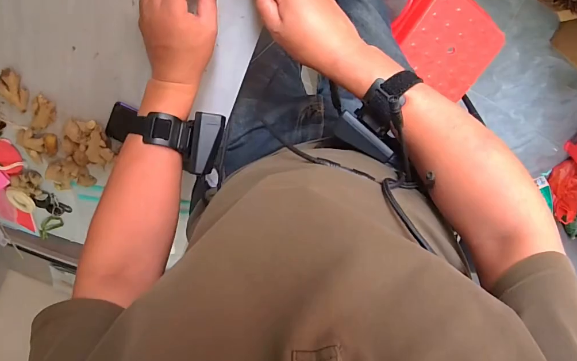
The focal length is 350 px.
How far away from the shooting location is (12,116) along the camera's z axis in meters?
0.475

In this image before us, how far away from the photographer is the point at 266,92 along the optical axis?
2.028ft

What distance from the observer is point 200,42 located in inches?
13.71

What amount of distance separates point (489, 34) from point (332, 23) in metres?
0.674

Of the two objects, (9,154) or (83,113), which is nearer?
(83,113)

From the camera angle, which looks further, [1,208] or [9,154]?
[1,208]

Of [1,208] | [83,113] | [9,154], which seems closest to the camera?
[83,113]

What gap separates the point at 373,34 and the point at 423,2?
264mm

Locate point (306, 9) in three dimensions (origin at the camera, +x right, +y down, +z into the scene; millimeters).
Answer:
(21, -174, 331)

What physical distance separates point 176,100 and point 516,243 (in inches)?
14.61

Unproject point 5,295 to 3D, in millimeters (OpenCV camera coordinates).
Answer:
(-843, 379, 777)

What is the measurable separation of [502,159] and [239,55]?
1.104 ft

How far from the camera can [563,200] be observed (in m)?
1.975

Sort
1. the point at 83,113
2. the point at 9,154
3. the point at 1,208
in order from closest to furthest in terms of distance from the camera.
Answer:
the point at 83,113, the point at 9,154, the point at 1,208

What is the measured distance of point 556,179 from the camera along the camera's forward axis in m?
1.995

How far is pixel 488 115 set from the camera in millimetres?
1558

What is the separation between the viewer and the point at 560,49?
1285 mm

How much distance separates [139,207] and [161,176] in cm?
4.4

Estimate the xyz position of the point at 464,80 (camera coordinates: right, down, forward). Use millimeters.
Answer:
(497, -266, 873)

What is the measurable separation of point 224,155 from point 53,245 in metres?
0.605

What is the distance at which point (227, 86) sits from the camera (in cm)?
47.0

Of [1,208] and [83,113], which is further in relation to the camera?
[1,208]

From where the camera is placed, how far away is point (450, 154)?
288 millimetres
